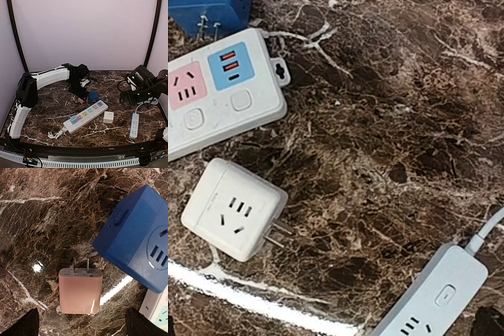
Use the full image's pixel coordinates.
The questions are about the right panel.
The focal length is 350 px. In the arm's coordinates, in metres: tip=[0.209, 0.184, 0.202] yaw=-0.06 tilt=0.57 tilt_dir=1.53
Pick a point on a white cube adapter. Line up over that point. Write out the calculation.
White cube adapter: at (235, 208)
Where the gripper would land: (327, 245)
Error right in the picture ≈ -0.062 m
Error up in the picture ≈ 0.032 m
Picture right, in the arm's axes = (cos(yaw), sin(yaw)) = (cos(-0.06), sin(-0.06)) = (0.998, -0.060)
Picture up, in the arm's axes = (-sin(yaw), cos(yaw)) = (0.060, 0.998)
Move = error right · picture right + error up · picture up = -0.062 · (0.998, -0.060) + 0.032 · (0.060, 0.998) = (-0.060, 0.036) m
Target = tip + move = (0.209, 0.184) + (-0.060, 0.036) = (0.149, 0.220) m
Distance to move = √((-0.060)² + 0.036²) = 0.070 m
Lined up already (within 0.02 m)? 0.070 ≥ 0.02, so no
